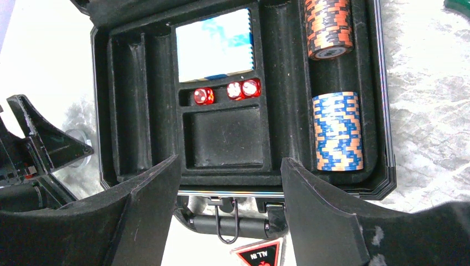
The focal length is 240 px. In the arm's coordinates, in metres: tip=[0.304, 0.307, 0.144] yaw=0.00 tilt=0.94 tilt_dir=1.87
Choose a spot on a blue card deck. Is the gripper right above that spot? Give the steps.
Blue card deck: at (213, 44)
Spot straight below the gripper: (272, 151)
Offset right in the picture ≈ -0.063 m
Offset up in the picture ≈ 0.115 m
Picture right, in the arm's axes = (cos(yaw), sin(yaw)) = (cos(0.00), sin(0.00)) = (1.000, 0.000)
Picture up, in the arm's axes = (-sin(yaw), cos(yaw)) = (0.000, 1.000)
Move = offset right × picture right + offset up × picture up = -0.063 × (1.000, 0.000) + 0.115 × (0.000, 1.000) = (-0.063, 0.115) m
New position = tip + move = (0.304, 0.307) + (-0.063, 0.115) = (0.241, 0.422) m
Distance to move = √((-0.063)² + 0.115²) = 0.131 m
Lined up (within 0.02 m)? 0.131 ≥ 0.02, so no
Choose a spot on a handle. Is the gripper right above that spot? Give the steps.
Handle: at (230, 224)
Spot straight below the gripper: (272, 151)
Offset right in the picture ≈ -0.050 m
Offset up in the picture ≈ -0.084 m
Picture right, in the arm's axes = (cos(yaw), sin(yaw)) = (cos(0.00), sin(0.00)) = (1.000, 0.000)
Picture up, in the arm's axes = (-sin(yaw), cos(yaw)) = (0.000, 1.000)
Move = offset right × picture right + offset up × picture up = -0.050 × (1.000, 0.000) + (-0.084) × (0.000, 1.000) = (-0.050, -0.084) m
New position = tip + move = (0.304, 0.307) + (-0.050, -0.084) = (0.254, 0.223) m
Distance to move = √((-0.050)² + (-0.084)²) = 0.098 m
Lined up (within 0.02 m)? 0.098 ≥ 0.02, so no
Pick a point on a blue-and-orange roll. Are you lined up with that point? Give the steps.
Blue-and-orange roll: at (337, 130)
Spot straight below the gripper: (272, 151)
Offset right in the picture ≈ 0.061 m
Offset up in the picture ≈ 0.020 m
Picture right, in the arm's axes = (cos(yaw), sin(yaw)) = (cos(0.00), sin(0.00)) = (1.000, 0.000)
Picture up, in the arm's axes = (-sin(yaw), cos(yaw)) = (0.000, 1.000)
Move = offset right × picture right + offset up × picture up = 0.061 × (1.000, 0.000) + 0.020 × (0.000, 1.000) = (0.061, 0.020) m
New position = tip + move = (0.304, 0.307) + (0.061, 0.020) = (0.365, 0.327) m
Distance to move = √(0.061² + 0.020²) = 0.064 m
Lined up (within 0.02 m)? 0.064 ≥ 0.02, so no
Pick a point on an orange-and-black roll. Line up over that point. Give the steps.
Orange-and-black roll: at (330, 27)
Spot straight below the gripper: (272, 151)
Offset right in the picture ≈ 0.057 m
Offset up in the picture ≈ 0.108 m
Picture right, in the arm's axes = (cos(yaw), sin(yaw)) = (cos(0.00), sin(0.00)) = (1.000, 0.000)
Picture up, in the arm's axes = (-sin(yaw), cos(yaw)) = (0.000, 1.000)
Move = offset right × picture right + offset up × picture up = 0.057 × (1.000, 0.000) + 0.108 × (0.000, 1.000) = (0.057, 0.108) m
New position = tip + move = (0.304, 0.307) + (0.057, 0.108) = (0.361, 0.415) m
Distance to move = √(0.057² + 0.108²) = 0.122 m
Lined up before moving (within 0.02 m)? 0.122 ≥ 0.02, so no
